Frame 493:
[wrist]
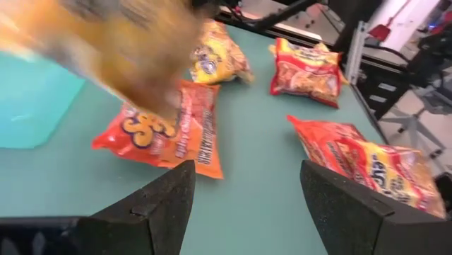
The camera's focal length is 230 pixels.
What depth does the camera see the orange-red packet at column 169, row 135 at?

23.1 cm or so.

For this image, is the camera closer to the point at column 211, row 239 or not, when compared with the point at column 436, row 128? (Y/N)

Y

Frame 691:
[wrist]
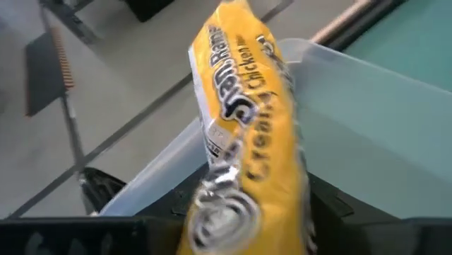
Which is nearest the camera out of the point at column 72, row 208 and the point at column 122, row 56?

The point at column 72, row 208 is closer to the camera.

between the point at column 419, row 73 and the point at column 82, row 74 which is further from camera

the point at column 82, row 74

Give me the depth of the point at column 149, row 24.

Roughly 216.8 cm.

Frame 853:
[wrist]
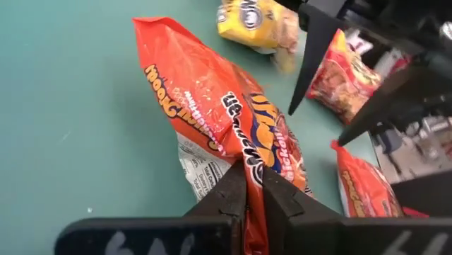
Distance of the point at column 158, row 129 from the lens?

Estimated at 13.6 cm.

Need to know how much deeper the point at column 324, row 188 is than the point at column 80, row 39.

That's about 10.0 cm.

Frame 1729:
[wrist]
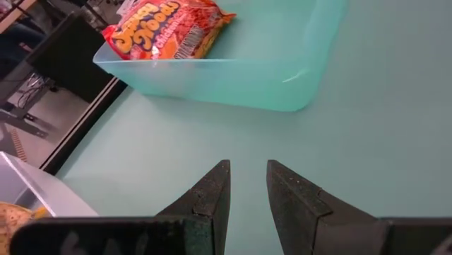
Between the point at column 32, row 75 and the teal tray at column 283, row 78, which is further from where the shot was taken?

The point at column 32, row 75 sits farther back.

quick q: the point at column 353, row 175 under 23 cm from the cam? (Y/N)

Y

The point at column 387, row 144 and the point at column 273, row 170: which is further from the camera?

The farther one is the point at column 387, row 144.

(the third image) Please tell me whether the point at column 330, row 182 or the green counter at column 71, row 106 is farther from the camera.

The farther one is the point at column 330, row 182.

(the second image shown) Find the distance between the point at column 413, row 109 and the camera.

Around 17.7 cm.

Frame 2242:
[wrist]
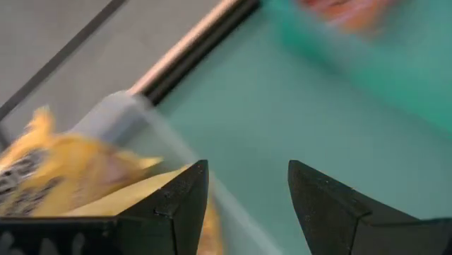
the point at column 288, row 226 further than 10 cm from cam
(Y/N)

Y

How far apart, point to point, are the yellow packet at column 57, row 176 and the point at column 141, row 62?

About 125.3 cm apart.

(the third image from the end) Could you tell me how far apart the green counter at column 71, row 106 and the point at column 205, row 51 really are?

Roughly 7.1 cm.

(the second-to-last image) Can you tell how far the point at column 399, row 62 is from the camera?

That's 16.8 cm.

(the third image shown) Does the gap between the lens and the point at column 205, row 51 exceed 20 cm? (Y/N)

N

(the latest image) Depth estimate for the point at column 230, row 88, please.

Roughly 24.9 cm from the viewpoint.

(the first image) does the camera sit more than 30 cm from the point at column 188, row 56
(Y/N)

N

